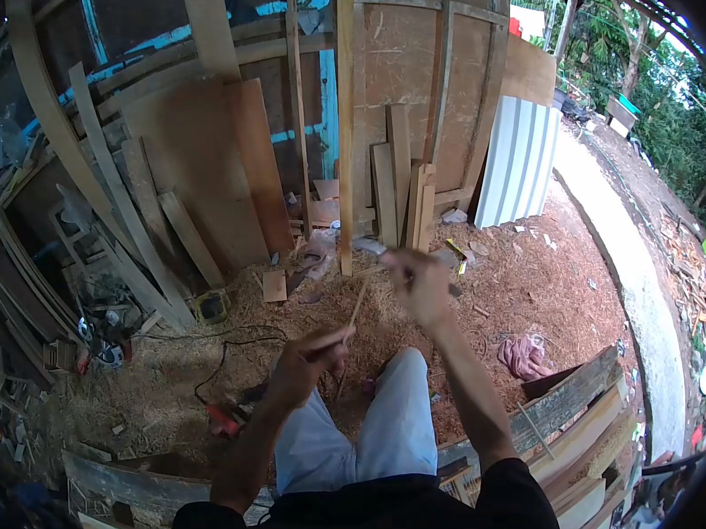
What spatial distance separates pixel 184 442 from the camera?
2.689 ft

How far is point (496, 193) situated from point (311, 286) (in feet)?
3.874

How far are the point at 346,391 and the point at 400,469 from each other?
0.699 metres

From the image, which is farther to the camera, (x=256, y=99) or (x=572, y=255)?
(x=572, y=255)

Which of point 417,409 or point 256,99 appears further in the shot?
point 256,99

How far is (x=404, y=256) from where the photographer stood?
0.363 meters

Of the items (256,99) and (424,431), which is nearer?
(424,431)

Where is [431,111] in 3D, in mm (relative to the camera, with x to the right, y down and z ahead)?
(348, -644, 1011)

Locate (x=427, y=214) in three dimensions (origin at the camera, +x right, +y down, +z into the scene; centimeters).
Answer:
(33.0, -21.6, 116.5)

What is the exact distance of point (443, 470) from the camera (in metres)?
0.506

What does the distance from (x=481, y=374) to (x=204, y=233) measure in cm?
109.0

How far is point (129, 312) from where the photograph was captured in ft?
3.420

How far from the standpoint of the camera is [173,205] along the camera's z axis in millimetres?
860

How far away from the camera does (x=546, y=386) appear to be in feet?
3.029

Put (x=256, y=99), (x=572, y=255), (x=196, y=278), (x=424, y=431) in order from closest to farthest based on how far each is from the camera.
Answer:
1. (x=424, y=431)
2. (x=256, y=99)
3. (x=196, y=278)
4. (x=572, y=255)

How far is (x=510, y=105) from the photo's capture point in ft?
3.620

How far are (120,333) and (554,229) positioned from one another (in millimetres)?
2856

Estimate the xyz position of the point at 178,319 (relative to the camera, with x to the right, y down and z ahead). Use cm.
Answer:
(-79.0, 26.2, 105.4)

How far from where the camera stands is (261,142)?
85.9 centimetres

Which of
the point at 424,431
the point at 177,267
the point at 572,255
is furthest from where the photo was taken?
the point at 572,255

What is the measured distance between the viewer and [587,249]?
63.58 inches

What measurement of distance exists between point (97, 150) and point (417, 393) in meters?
1.285

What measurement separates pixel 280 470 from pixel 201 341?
31.85 inches
